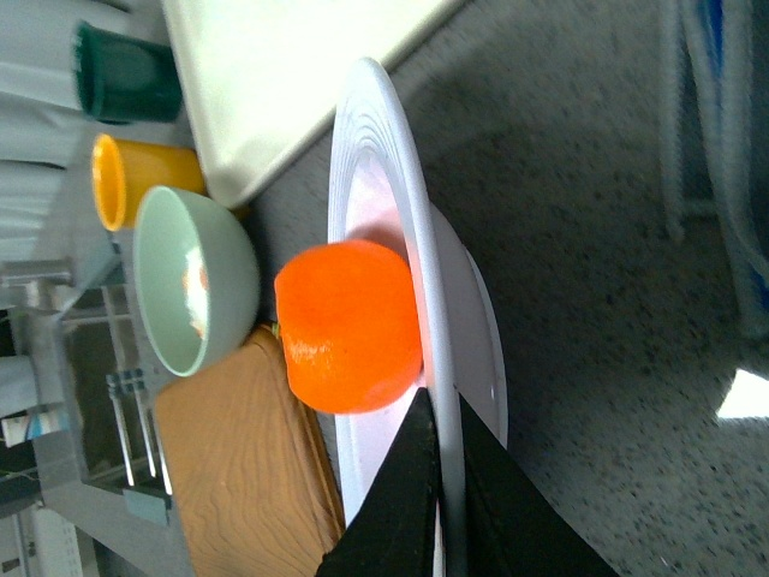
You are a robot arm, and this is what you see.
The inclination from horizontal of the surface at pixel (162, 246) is 68 deg.
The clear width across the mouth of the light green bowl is 5.0 inches.
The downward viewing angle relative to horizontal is 43 deg.
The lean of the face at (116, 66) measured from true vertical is 4 deg.
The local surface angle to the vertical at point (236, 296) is 19 deg.
